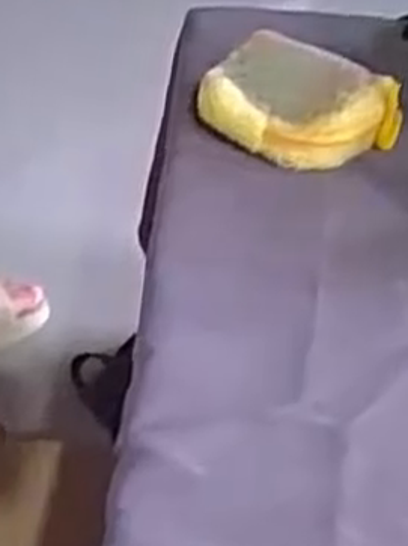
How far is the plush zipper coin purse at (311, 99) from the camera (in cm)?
65.0
